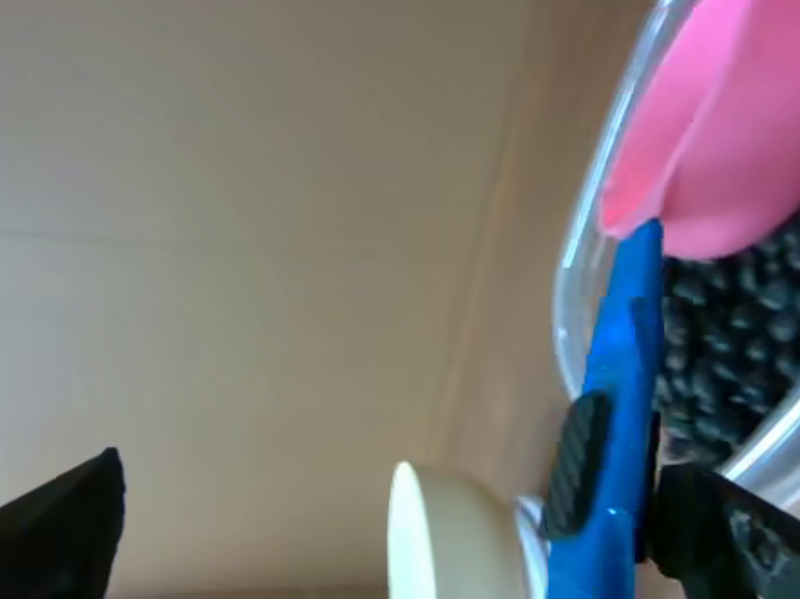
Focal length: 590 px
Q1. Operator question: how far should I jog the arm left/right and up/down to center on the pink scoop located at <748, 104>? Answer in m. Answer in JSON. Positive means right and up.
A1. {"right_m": 0.076, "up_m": 0.052}

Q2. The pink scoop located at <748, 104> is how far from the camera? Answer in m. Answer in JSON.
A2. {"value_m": 0.127}

